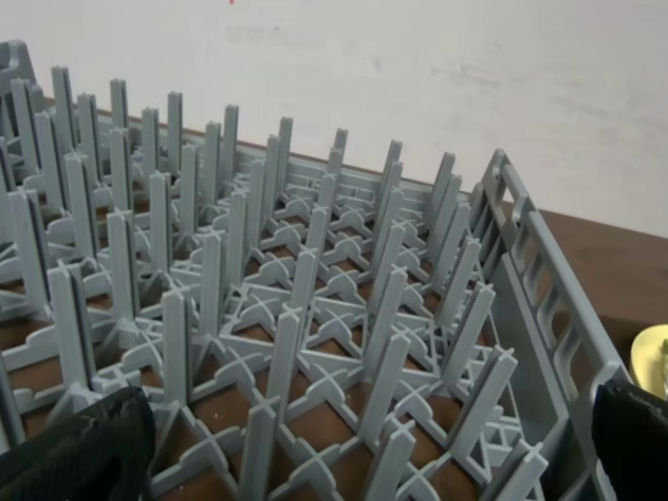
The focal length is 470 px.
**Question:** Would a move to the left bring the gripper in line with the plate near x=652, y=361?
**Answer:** No

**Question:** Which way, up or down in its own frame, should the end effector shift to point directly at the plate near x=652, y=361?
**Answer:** down

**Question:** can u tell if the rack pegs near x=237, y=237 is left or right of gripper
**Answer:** left

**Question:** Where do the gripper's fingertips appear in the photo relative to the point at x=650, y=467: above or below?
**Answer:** Above

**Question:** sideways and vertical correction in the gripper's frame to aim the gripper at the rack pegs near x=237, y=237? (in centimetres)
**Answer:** 9.0 to the left, 6.6 down

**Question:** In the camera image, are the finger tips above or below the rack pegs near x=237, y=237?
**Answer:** Below

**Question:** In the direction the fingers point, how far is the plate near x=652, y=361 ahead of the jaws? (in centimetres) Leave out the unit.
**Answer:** 22.1

